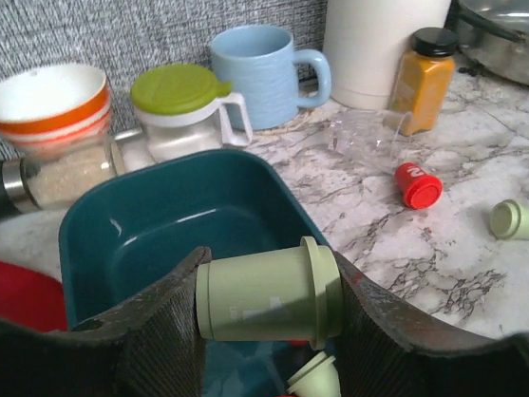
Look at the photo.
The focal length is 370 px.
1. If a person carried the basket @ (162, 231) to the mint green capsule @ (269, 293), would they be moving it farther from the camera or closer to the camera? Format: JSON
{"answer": "closer"}
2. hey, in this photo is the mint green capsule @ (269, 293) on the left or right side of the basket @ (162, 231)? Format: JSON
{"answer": "right"}
